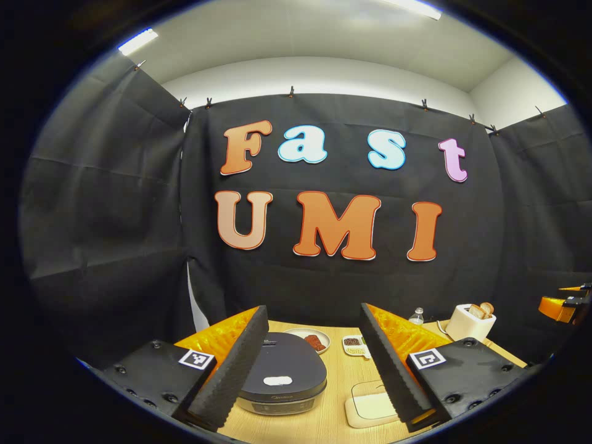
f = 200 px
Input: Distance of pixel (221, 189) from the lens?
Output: ~38 inches
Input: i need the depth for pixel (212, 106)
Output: ~39 inches
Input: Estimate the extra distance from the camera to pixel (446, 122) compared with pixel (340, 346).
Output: ~5 inches
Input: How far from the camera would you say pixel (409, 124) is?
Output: ~31 inches
